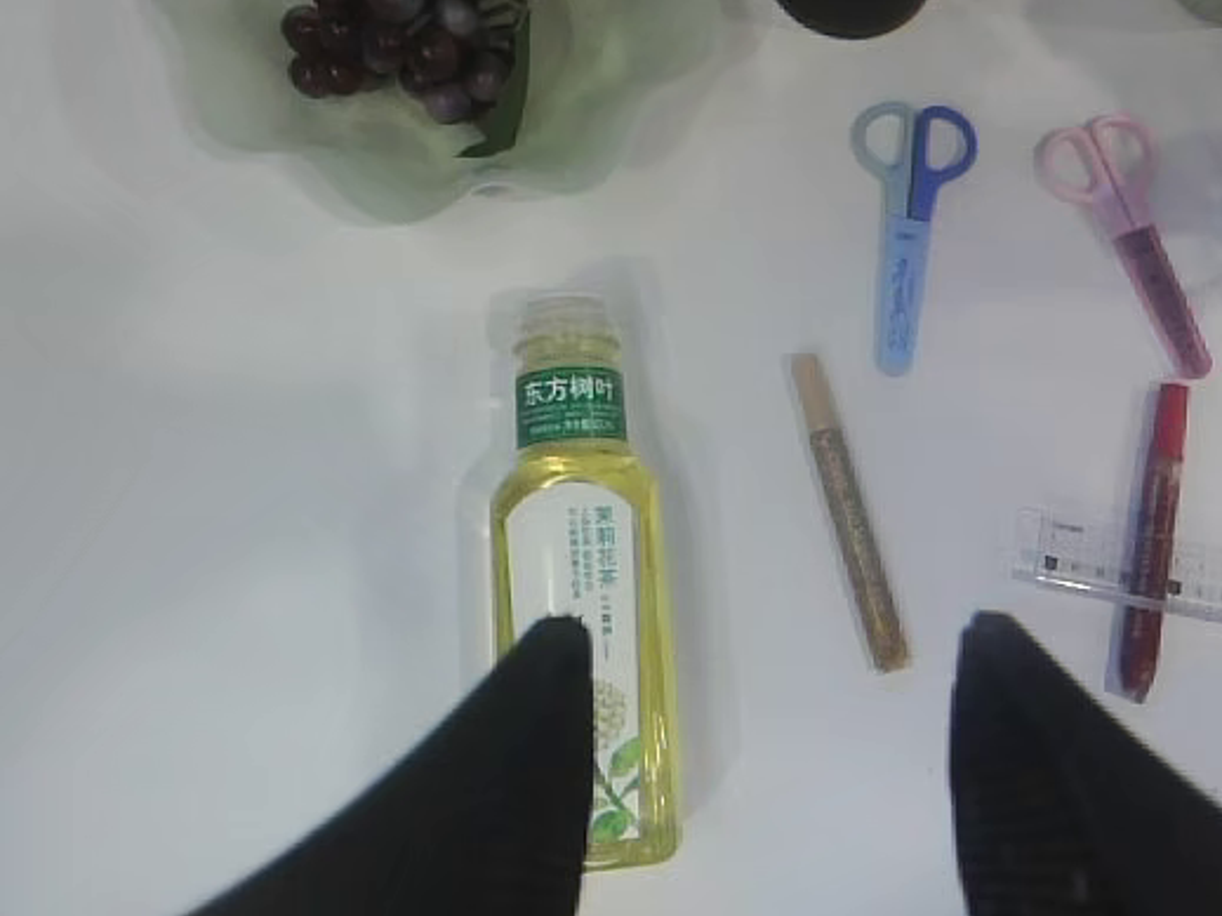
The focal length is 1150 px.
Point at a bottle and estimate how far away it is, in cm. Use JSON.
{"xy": [578, 547], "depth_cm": 39.6}
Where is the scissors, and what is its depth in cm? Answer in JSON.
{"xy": [912, 182], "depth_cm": 49.6}
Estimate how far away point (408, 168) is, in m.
0.485
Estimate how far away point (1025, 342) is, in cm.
48.9
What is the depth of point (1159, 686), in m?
0.459
